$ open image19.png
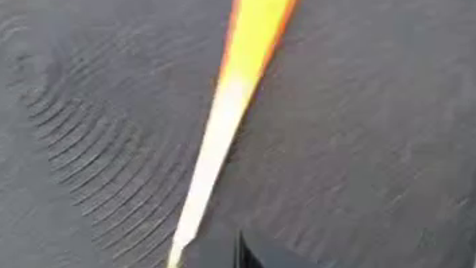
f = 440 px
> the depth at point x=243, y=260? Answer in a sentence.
Point x=243, y=260 appears at a camera distance of 8.8 centimetres.
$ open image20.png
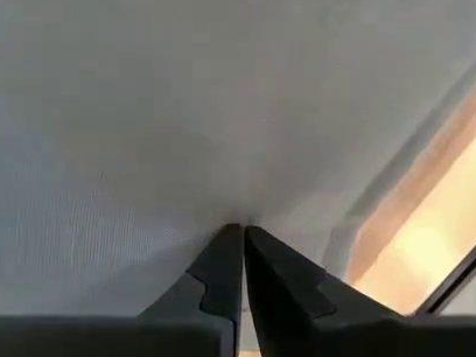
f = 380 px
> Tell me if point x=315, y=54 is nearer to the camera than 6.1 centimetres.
No
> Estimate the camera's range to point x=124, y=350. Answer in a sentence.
The distance from the camera to point x=124, y=350 is 3.3 centimetres.
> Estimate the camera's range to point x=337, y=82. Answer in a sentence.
From the viewpoint of this photo, point x=337, y=82 is 10.7 centimetres away.
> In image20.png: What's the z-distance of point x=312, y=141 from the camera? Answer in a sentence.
Seen from the camera, point x=312, y=141 lies at a depth of 11.3 centimetres.
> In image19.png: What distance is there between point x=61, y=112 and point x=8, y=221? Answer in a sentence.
The straight-line distance between point x=61, y=112 and point x=8, y=221 is 5.2 centimetres.
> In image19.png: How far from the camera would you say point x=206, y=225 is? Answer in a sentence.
The distance from the camera to point x=206, y=225 is 16.4 centimetres.
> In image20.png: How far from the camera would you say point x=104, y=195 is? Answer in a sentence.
In camera coordinates, point x=104, y=195 has a depth of 10.0 centimetres.
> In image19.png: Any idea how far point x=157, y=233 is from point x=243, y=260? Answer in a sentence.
Between point x=157, y=233 and point x=243, y=260, the distance is 8.6 centimetres.
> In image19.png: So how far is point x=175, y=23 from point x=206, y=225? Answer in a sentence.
distance from point x=175, y=23 to point x=206, y=225 is roughly 8.3 centimetres
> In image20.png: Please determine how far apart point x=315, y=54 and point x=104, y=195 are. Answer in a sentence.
In the real scene, point x=315, y=54 and point x=104, y=195 are separated by 6.8 centimetres, point to point.
